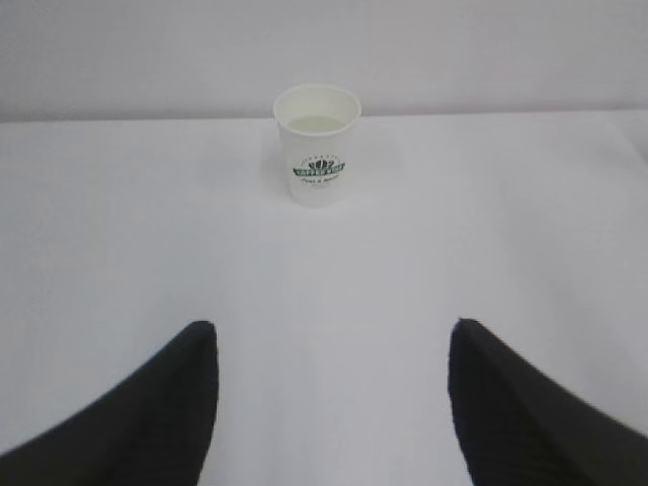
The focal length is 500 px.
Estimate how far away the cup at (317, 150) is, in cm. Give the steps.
True size ≈ 13.0 cm
Edges: (317, 84), (317, 206)
Apparent size = 206 - 84 = 122 px
Distance from the camera = focal length * true size / apparent size = 500 * 13.0 / 122 = 53.3 cm
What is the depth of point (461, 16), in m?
0.610
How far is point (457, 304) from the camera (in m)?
0.482
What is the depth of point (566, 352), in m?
0.449
